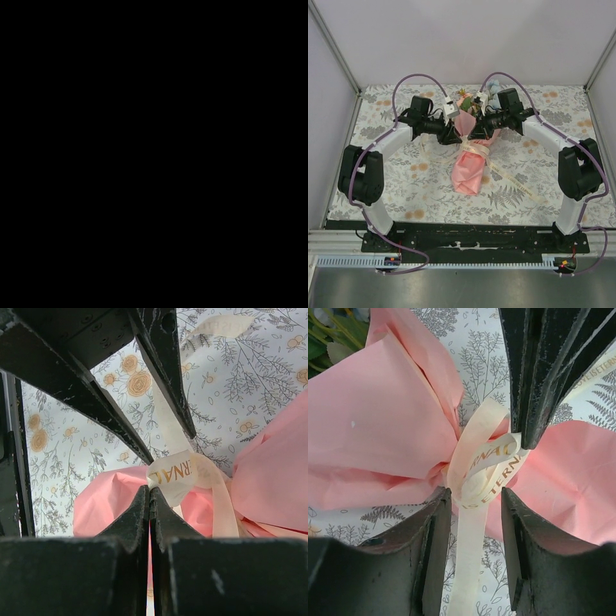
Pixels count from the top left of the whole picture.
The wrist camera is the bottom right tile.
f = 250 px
Of the paper at column 359, row 430 and the ribbon at column 484, row 462, the one with the larger depth is the paper.
Of point column 347, row 342 and point column 432, row 567, the one with the larger depth is point column 347, row 342.
Of point column 344, row 427 and point column 456, row 566, the one with the larger depth is point column 456, row 566.
Of point column 362, row 443 and point column 443, row 418, the one with the larger depth is point column 443, row 418.
The distance between the lens and point column 353, row 404 is 16 cm.
